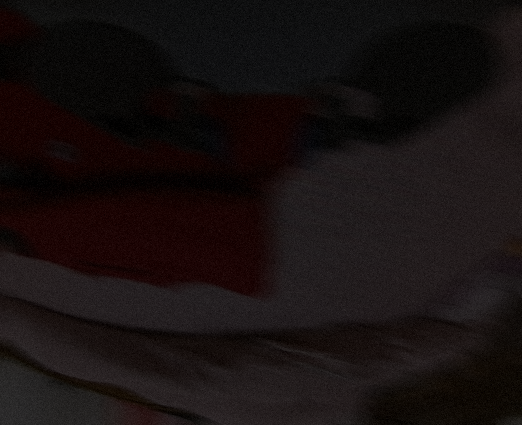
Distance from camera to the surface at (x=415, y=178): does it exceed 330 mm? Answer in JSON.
{"answer": false}
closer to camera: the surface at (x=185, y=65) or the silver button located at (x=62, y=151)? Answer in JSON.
{"answer": "surface at (x=185, y=65)"}
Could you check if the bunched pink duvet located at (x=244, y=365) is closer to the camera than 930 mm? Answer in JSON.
{"answer": true}
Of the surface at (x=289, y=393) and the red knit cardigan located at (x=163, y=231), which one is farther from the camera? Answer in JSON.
{"answer": "surface at (x=289, y=393)"}
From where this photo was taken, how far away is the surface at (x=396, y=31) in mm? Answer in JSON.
{"answer_mm": 35}
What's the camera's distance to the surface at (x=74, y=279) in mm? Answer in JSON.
{"answer_mm": 368}
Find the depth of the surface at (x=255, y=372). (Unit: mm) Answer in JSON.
{"answer_mm": 520}
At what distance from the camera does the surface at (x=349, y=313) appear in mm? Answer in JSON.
{"answer_mm": 492}
